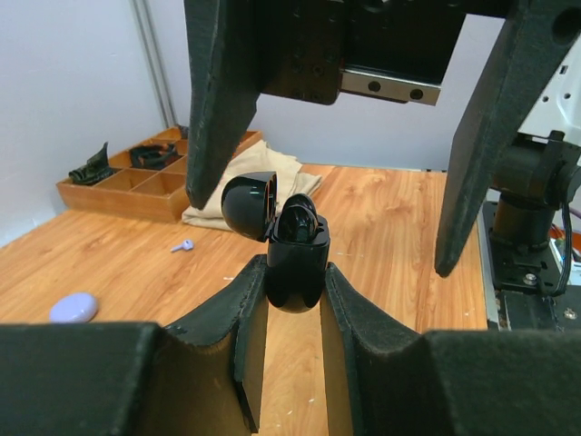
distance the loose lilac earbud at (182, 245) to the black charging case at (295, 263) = 0.44 m
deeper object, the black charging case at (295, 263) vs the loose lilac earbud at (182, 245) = The loose lilac earbud
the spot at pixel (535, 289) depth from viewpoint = 0.39 m
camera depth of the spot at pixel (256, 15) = 0.15 m
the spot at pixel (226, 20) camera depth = 0.12 m
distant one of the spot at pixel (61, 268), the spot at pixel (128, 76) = The spot at pixel (128, 76)
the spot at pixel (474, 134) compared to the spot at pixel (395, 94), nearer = The spot at pixel (474, 134)
